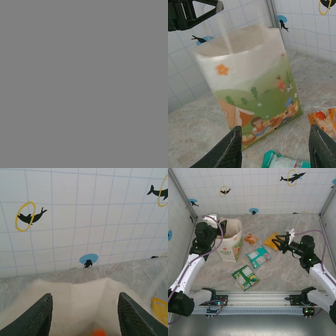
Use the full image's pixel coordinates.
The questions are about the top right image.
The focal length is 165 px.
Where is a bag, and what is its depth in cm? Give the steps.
Position in the image: (250, 82)
Edges: (212, 91), (286, 54)
Apparent span = √((286 - 212)² + (91 - 54)²) = 83 px
Real span ≈ 17.4 cm
Distance from the camera = focal length · real span / apparent span = 165 · 17.4 / 83 = 34.6 cm
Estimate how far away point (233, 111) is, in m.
0.359
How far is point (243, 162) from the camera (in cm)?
40.2
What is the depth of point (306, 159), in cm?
36.7
